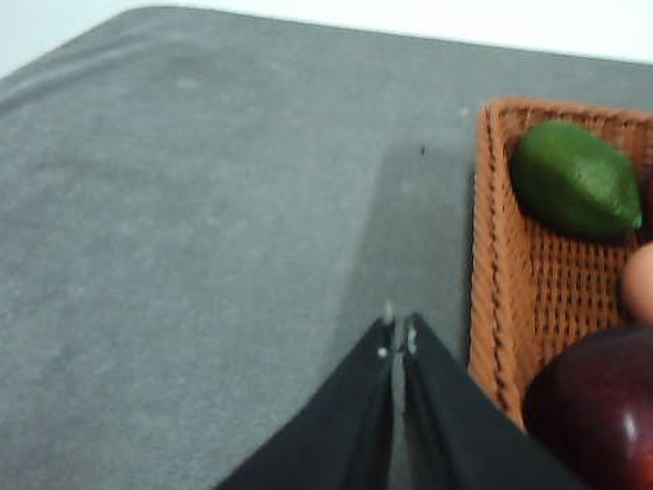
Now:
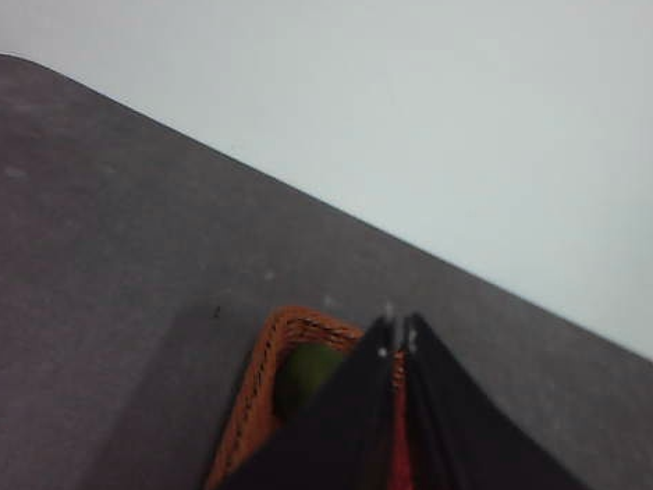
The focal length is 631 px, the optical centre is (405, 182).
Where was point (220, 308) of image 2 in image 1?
[424, 145]
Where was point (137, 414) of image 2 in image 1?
[375, 242]
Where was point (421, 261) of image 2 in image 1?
[625, 69]
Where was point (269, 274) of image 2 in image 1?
[463, 111]
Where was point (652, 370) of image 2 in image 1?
out of view
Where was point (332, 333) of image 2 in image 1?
[556, 114]
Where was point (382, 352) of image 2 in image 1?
on the gripper
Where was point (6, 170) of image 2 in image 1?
[178, 84]
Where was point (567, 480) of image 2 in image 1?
on the gripper
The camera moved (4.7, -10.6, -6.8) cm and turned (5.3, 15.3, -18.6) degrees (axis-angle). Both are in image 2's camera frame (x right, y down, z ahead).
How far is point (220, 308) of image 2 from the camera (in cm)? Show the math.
Same point in image 1: (424, 145)
Lens distortion: small
Corrected for the turn = (424, 145) rotated by (-5.3, -15.3, 18.6) degrees = (257, 183)
Shift in y = 183 − 308 = -125 px
Pixels from centre = 183 − 182 = 1 px
Depth = (focal length × move down − pixels from centre × move ahead) / shift = (631 × (-10.6) − 1 × (-6.8)) / (-125) = (-6688.6 − (-6.8)) / (-125) = -6681.8 / (-125) = 53.5 cm
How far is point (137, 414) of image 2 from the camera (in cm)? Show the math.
Same point in image 1: (375, 242)
Lens distortion: small
Corrected for the turn = (375, 242) rotated by (-5.3, -15.3, 18.6) degrees = (172, 264)
Shift in y = 264 − 414 = -150 px
Pixels from centre = 264 − 182 = 82 px
Depth = (focal length × move down − pixels from centre × move ahead) / shift = (631 × (-10.6) − 82 × (-6.8)) / (-150) = (-6688.6 − (-557.6)) / (-150) = -6131 / (-150) = 40.9 cm
